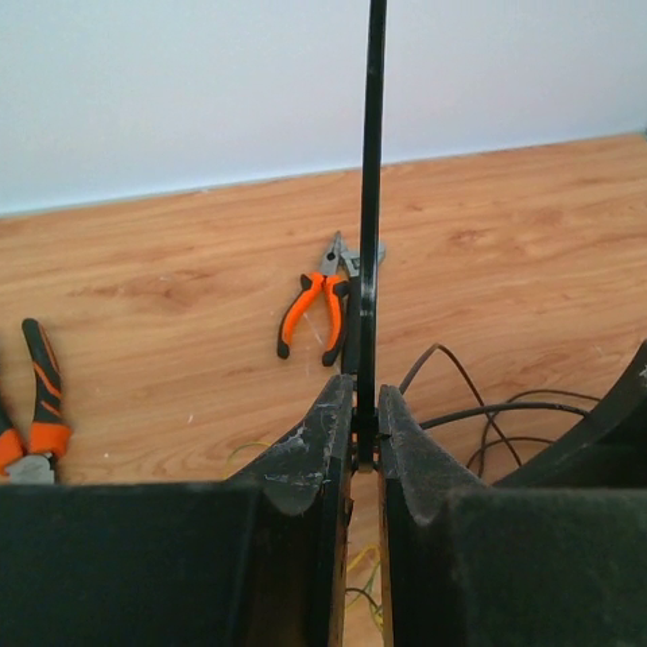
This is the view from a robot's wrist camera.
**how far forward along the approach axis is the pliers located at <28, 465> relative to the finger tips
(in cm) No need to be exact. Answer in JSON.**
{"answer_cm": 7}

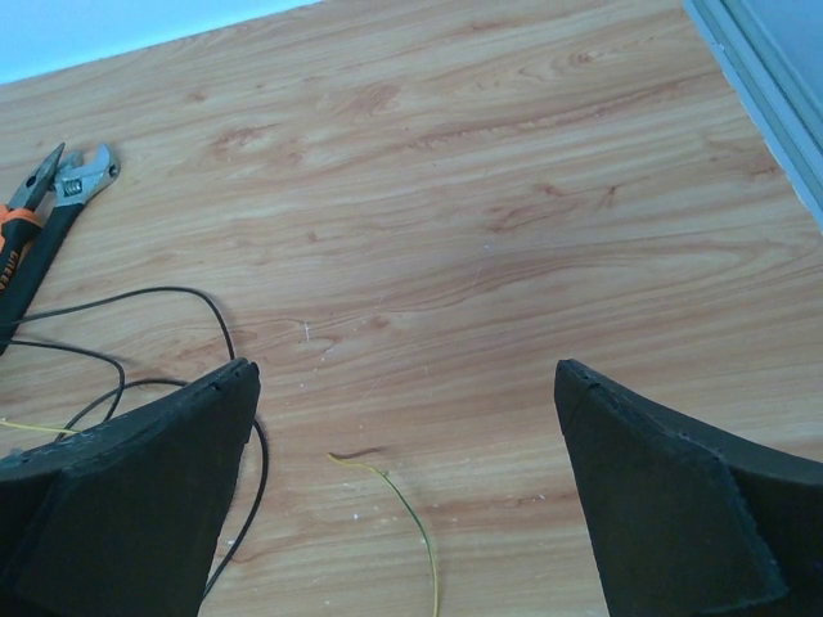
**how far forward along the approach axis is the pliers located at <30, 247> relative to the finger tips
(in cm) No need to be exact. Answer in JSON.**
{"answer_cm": 20}

